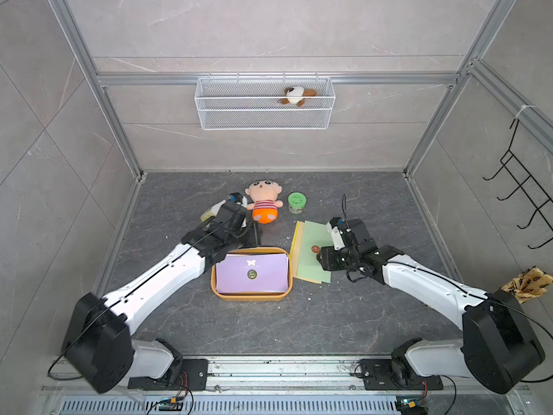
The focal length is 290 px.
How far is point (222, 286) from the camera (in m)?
0.882
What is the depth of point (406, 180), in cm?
123.4
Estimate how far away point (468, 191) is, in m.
0.942
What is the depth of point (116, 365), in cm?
42.4
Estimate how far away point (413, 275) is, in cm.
55.1
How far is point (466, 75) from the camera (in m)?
0.910
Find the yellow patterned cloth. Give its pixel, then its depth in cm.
(530, 282), 67.0 cm
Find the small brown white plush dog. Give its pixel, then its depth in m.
(296, 95), 0.883 m
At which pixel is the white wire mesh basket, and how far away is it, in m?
(284, 103), 0.900 m
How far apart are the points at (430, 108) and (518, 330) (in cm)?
83.0
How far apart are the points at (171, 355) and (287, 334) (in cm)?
33.8
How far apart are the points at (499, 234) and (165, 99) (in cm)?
113.8
